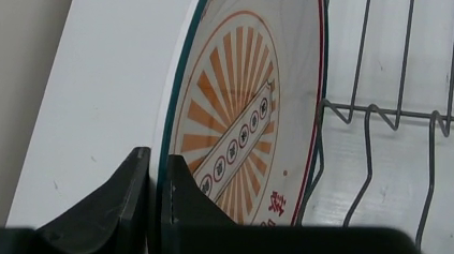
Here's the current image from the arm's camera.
Q: The dish rack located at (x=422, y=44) is on the left or the right of the end effector? Reply in plain English.
A: Pretty sure it's right.
Q: Would the dish rack remain out ahead of the end effector after it moves 0.1 m forward?
A: Yes
